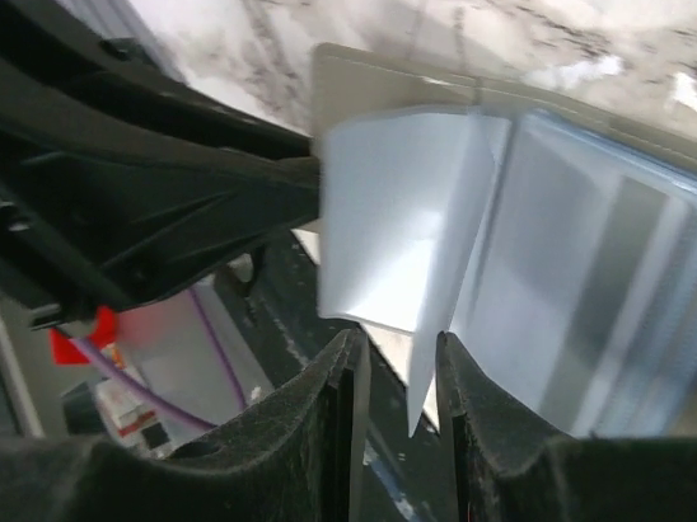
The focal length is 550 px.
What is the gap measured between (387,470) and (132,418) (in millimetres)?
527

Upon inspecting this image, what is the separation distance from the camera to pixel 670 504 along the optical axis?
0.03 m

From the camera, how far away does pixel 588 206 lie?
141 millimetres

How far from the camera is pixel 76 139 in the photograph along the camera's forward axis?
156 mm

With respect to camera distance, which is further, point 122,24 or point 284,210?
point 122,24

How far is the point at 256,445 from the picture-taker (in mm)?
75

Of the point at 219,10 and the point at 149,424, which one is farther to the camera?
the point at 149,424

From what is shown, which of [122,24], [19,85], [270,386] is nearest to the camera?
[19,85]

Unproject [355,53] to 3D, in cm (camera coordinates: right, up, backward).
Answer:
(0.3, 6.7, -18.0)

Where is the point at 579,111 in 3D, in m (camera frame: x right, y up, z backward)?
(0.065, 0.042, -0.148)

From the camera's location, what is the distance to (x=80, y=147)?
0.514 feet

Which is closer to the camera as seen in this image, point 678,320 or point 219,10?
point 678,320

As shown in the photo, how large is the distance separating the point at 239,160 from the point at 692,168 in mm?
131

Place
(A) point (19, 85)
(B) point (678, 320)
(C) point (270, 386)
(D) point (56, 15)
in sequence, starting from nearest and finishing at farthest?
(B) point (678, 320), (A) point (19, 85), (D) point (56, 15), (C) point (270, 386)

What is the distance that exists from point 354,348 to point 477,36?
10.8 centimetres

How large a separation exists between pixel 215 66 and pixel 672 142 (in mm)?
266

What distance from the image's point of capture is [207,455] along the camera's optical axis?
0.07 m

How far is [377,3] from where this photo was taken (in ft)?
0.67

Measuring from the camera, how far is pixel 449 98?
169 mm

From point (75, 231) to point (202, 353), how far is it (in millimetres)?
337

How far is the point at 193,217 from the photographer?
190 mm

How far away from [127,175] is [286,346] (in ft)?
0.65

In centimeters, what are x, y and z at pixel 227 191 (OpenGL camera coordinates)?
(-3.8, 2.2, -18.3)
